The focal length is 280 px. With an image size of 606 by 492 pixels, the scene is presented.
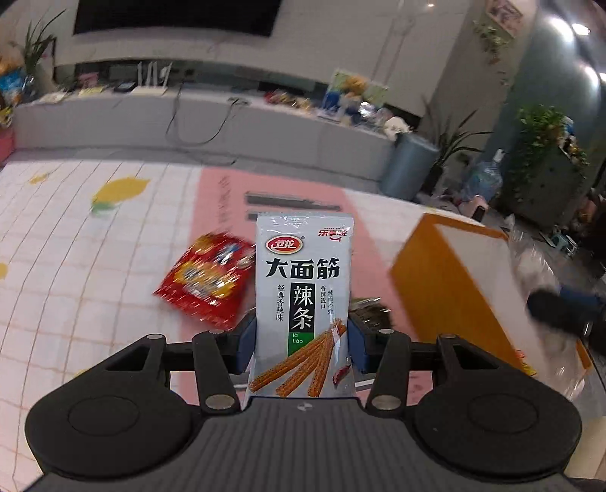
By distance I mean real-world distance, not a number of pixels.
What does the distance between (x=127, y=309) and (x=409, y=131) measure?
1785mm

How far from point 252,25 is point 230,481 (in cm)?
163.9

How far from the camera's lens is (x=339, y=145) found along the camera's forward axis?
5.011ft

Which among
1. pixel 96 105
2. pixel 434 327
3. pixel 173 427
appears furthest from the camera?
pixel 96 105

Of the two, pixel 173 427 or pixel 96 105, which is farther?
pixel 96 105

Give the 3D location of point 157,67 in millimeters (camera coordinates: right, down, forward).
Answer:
(-826, -1046, 1177)

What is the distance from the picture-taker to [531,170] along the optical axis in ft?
6.17

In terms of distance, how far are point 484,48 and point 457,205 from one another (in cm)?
130.5

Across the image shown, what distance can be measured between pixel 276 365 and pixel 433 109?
6.974 feet

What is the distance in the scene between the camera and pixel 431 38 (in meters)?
1.31

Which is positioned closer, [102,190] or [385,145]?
[102,190]

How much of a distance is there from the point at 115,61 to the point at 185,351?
1869 millimetres

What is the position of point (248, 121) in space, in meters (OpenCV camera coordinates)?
(-0.292, -0.682, 1.335)

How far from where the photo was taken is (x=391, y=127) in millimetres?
1559

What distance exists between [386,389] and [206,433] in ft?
0.15

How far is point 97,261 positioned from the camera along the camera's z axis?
0.28 meters

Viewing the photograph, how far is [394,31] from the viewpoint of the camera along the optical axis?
1.28m

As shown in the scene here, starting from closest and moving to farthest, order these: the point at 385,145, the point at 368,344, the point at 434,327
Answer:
the point at 368,344 < the point at 434,327 < the point at 385,145

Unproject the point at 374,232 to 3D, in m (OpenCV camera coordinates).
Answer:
(0.122, -0.036, 0.490)

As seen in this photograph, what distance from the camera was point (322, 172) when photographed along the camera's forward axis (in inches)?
63.76

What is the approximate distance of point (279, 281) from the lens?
14.3 cm

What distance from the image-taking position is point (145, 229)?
1.112 ft
